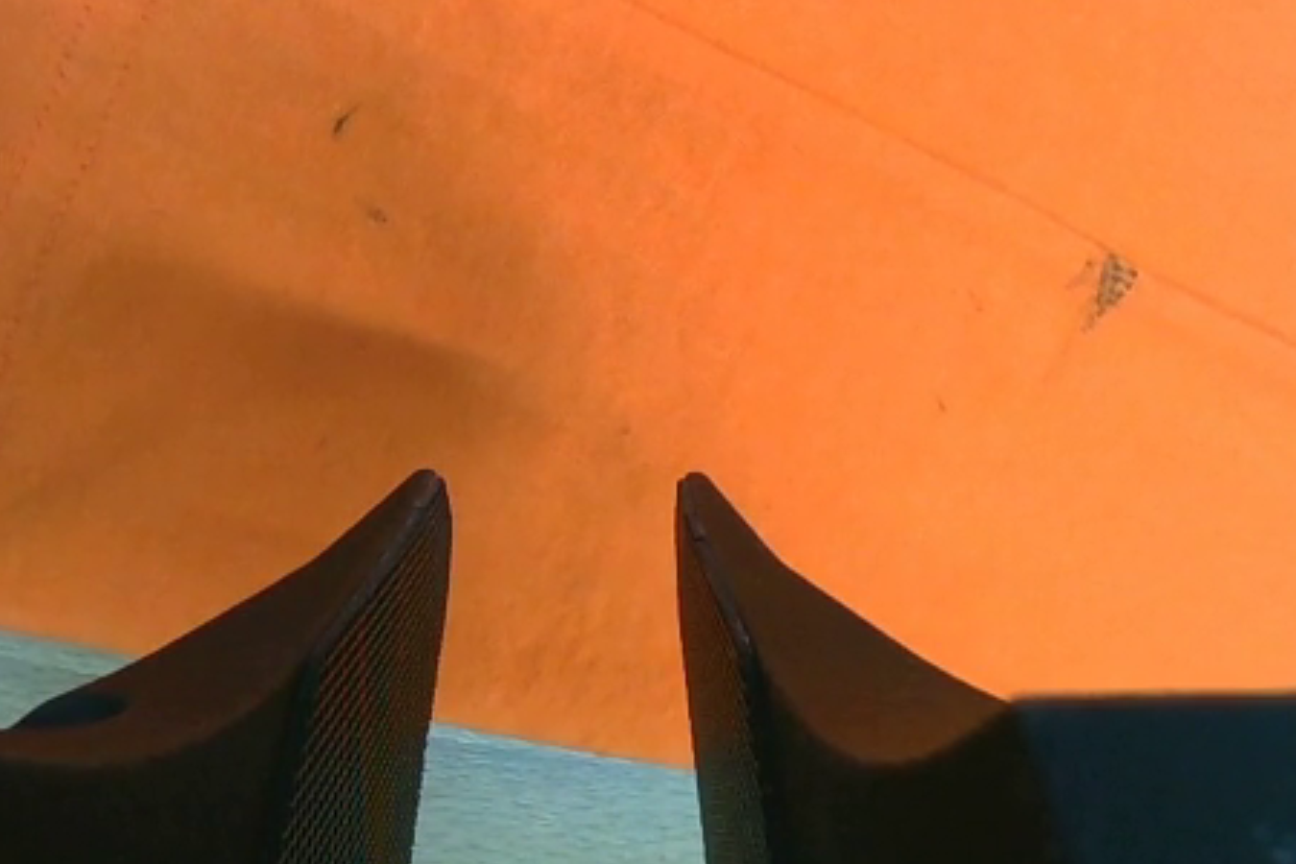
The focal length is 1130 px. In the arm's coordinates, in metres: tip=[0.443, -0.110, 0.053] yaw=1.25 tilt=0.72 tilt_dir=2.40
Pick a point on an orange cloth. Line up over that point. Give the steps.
Orange cloth: at (272, 182)
Where the gripper would land: (489, 425)
Gap right in the picture ≈ -0.031 m
Gap up in the picture ≈ 0.040 m
Picture right, in the arm's axes = (cos(yaw), sin(yaw)) = (cos(1.25), sin(1.25)) = (0.315, 0.949)
Picture up, in the arm's axes = (-sin(yaw), cos(yaw)) = (-0.949, 0.315)
Move = gap right * picture right + gap up * picture up = -0.031 * (0.315, 0.949) + 0.040 * (-0.949, 0.315) = (-0.048, -0.017) m
New position = tip + move = (0.443, -0.110) + (-0.048, -0.017) = (0.395, -0.127) m
Length of the move = sqrt((-0.048)^2 + (-0.017)^2) = 0.051 m
Lined up to begin with (within 0.02 m)? 0.051 >= 0.02, so no
